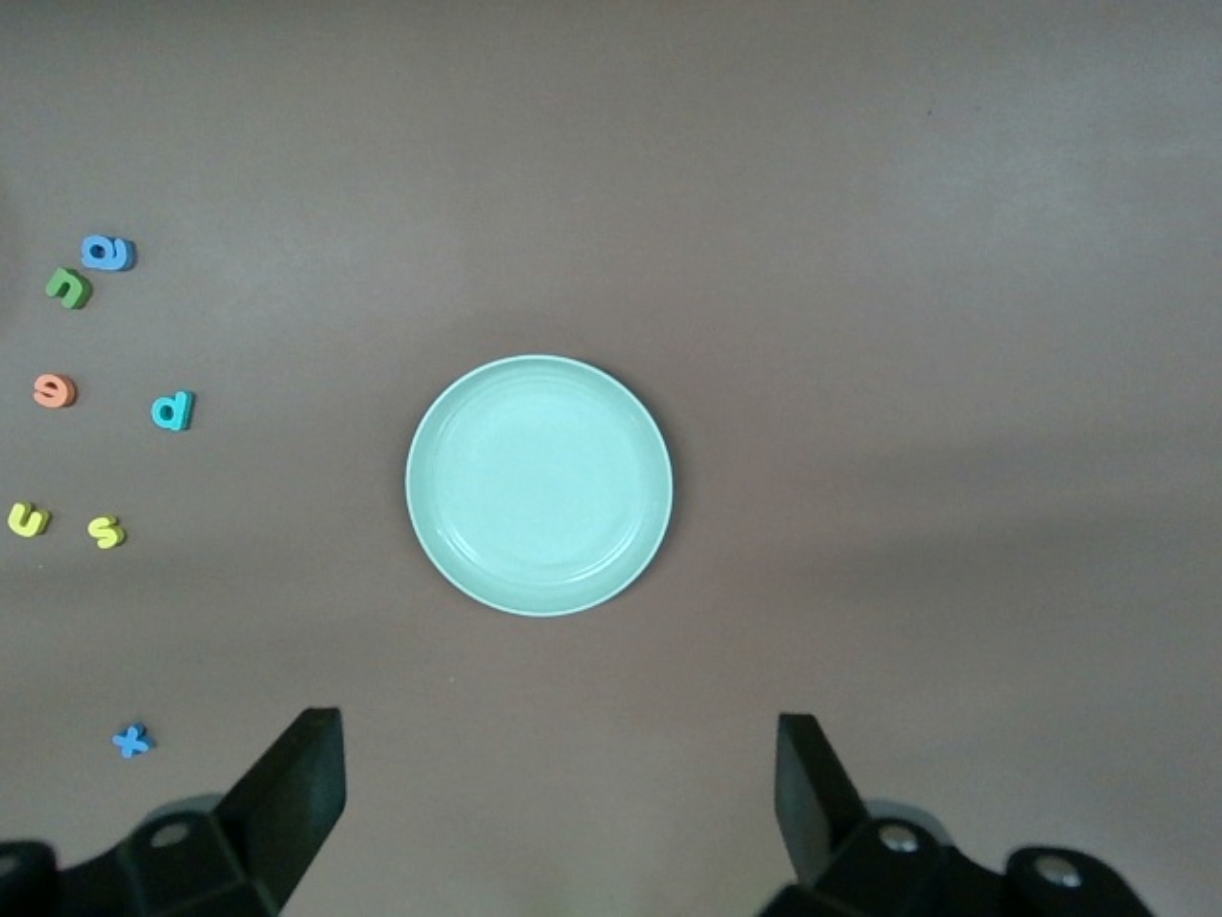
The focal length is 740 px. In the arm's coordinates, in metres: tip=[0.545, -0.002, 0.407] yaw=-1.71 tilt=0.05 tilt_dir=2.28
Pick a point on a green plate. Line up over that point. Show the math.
Green plate: pixel (541, 488)
Where the gripper would land: (614, 458)
Gap right in the picture: about -0.057 m
Gap up in the picture: about -0.023 m
Picture right, in the arm's axes = (cos(yaw), sin(yaw)) = (cos(-1.71), sin(-1.71)) = (-0.139, -0.990)
Picture up, in the arm's axes = (-sin(yaw), cos(yaw)) = (0.990, -0.139)
Move = gap right * picture right + gap up * picture up = -0.057 * (-0.139, -0.990) + (-0.023) * (0.990, -0.139) = (-0.015, 0.060) m
Target = tip + move = (0.545, -0.002) + (-0.015, 0.060) = (0.530, 0.058) m
Distance to move = sqrt((-0.015)^2 + 0.060^2) = 0.062 m
Lined up already (within 0.02 m)? 0.062 >= 0.02, so no
